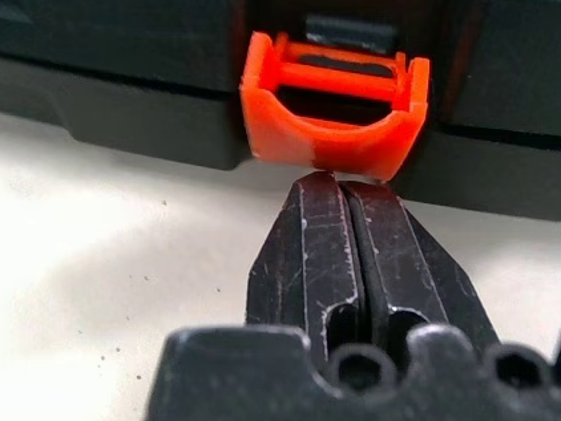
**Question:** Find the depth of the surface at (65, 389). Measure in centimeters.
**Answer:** Maybe 10.2 centimeters.

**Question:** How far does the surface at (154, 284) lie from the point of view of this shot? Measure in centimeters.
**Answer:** Close to 11.3 centimeters.

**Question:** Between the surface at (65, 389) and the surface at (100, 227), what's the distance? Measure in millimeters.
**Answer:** Around 35 millimeters.

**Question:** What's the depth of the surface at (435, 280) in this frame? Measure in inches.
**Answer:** 2.6 inches or so.

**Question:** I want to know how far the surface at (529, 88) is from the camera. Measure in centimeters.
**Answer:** The depth is 7.2 centimeters.

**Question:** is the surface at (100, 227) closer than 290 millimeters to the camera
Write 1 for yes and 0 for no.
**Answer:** 1

